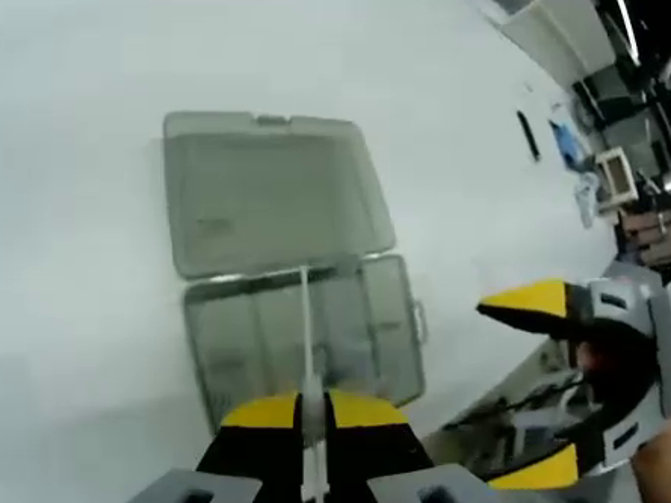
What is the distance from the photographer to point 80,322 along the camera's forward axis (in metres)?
0.158

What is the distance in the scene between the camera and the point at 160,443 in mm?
169

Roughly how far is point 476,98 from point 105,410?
637 millimetres

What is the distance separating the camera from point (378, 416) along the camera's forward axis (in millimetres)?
86

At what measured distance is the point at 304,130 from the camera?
0.821ft

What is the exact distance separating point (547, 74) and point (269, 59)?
1356 mm

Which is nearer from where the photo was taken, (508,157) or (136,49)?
(136,49)

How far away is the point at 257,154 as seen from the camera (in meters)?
0.232

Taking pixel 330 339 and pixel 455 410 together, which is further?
pixel 455 410

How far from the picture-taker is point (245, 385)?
8.26 inches

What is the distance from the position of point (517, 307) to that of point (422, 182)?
23.4 centimetres

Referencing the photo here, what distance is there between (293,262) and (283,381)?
0.091 metres

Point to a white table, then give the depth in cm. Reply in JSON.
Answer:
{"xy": [37, 206], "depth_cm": 15.0}

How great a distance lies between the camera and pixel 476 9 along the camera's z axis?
704mm

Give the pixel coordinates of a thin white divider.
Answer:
[306,349]

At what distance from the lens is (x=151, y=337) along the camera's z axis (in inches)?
7.19

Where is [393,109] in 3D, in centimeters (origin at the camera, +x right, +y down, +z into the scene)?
(7.0, -16.5, 34.7)

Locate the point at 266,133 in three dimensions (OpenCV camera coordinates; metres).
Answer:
(-0.052, -0.092, 0.236)

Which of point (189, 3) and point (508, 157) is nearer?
point (189, 3)
